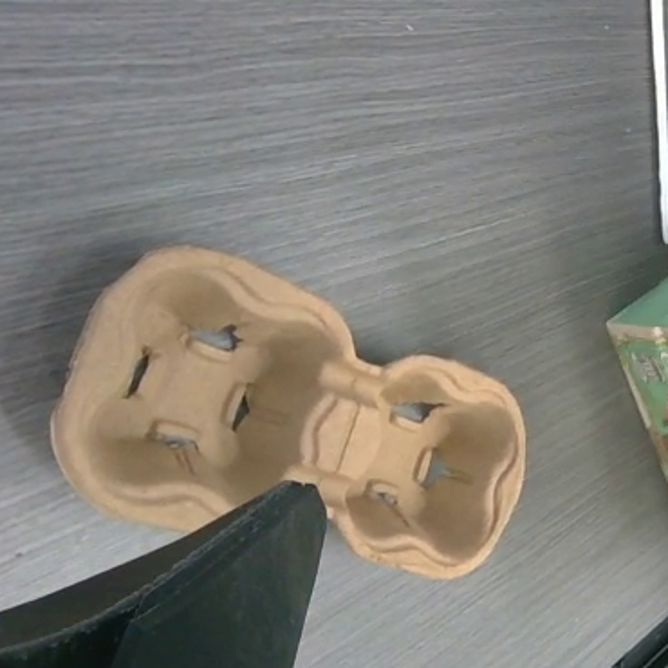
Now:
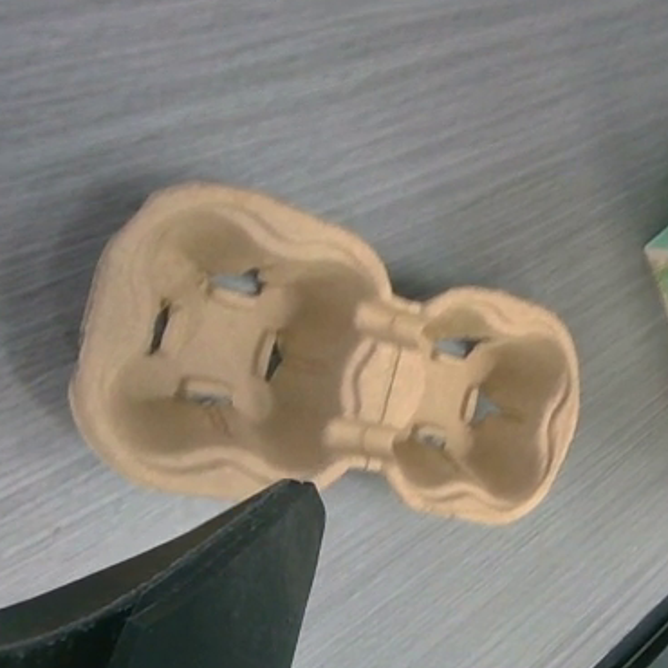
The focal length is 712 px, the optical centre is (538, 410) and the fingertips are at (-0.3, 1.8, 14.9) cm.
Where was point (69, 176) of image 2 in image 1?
[74, 233]
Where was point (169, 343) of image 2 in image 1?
[146, 388]
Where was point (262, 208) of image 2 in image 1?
[244, 272]
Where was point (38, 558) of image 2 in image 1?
out of view
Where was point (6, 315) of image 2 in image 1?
[0, 351]
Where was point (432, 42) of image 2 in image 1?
[409, 142]
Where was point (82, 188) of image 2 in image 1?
[83, 245]
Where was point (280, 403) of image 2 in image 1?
[244, 450]
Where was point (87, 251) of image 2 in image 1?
[81, 301]
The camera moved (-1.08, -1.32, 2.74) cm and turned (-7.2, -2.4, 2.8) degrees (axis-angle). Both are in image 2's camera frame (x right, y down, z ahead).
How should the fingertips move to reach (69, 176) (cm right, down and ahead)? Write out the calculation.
In image 1: (74, 233)
Lens distortion: small
Corrected for the turn = (74, 233) rotated by (7.2, 2.4, -2.8) degrees = (89, 164)
Disparity in x = 89 − 69 = 20 px
Pixels from centre = 89 − 538 = -449 px
Depth = (focal length × move right − pixels from centre × move ahead) ÷ disparity = (712 × (-1.08) − (-449) × 2.74) ÷ 20 = (-768.96 − (-1230.26)) ÷ 20 = 461.3 ÷ 20 = 23.1 cm
Right of the camera ≈ -15.4 cm
Down from the camera ≈ -7.7 cm
Offset = (right, down, depth) − fingertips = (-15.4, -7.7, 23.1) − (-0.3, 1.8, 14.9) = (-15.1, -9.5, 8.2) cm
Would the fingertips close on that exact spot? no
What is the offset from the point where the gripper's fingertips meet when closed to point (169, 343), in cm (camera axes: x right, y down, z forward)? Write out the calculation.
In image 1: (146, 388)
Lens distortion: small
Corrected for the turn = (146, 388) rotated by (7.2, 2.4, -2.8) degrees = (178, 317)
Disparity in y = 317 − 343 = -26 px
Pixels from centre = 317 − 410 = -93 px
Depth = (focal length × move down − pixels from centre × move ahead) ÷ disparity = (712 × (-1.32) − (-93) × 2.74) ÷ (-26) = (-939.84 − (-254.82)) ÷ (-26) = -685.02 ÷ (-26) = 26.3 cm
Right of the camera ≈ -13.8 cm
Down from the camera ≈ -2.5 cm
Offset = (right, down, depth) − fingertips = (-13.8, -2.5, 26.3) − (-0.3, 1.8, 14.9) = (-13.5, -4.3, 11.4) cm
Would the fingertips close on that exact spot? no
